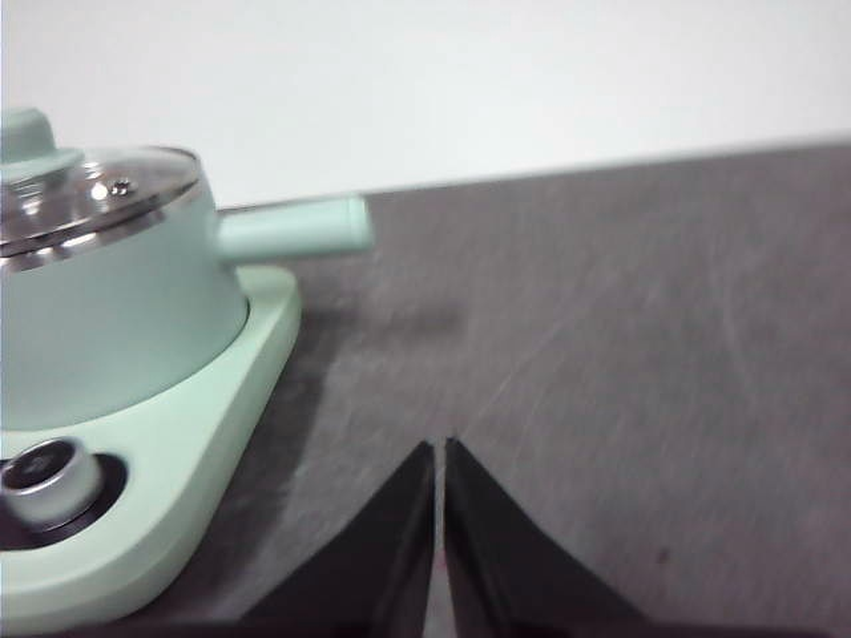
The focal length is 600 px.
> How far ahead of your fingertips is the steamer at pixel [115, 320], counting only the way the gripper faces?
It's 15.2 centimetres.
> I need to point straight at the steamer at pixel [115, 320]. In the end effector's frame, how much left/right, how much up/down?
It's 14.7 centimetres to the left and 2.9 centimetres down in the gripper's frame.
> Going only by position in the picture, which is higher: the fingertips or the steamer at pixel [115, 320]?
In the picture, the steamer at pixel [115, 320] appears higher than the fingertips.
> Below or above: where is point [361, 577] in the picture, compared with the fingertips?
In the picture, point [361, 577] is below the fingertips.
